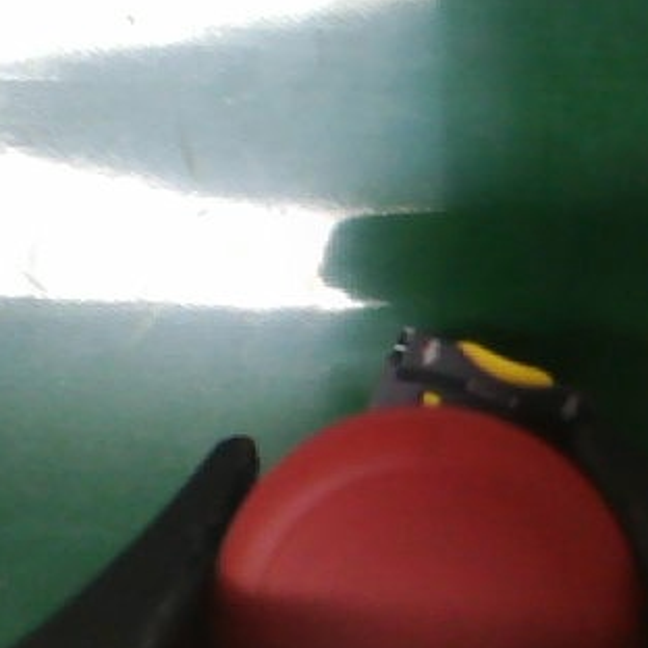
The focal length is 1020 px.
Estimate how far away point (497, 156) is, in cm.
17.4
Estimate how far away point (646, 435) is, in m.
0.17
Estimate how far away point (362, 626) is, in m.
0.08
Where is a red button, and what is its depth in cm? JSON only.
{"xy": [428, 584], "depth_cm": 7.7}
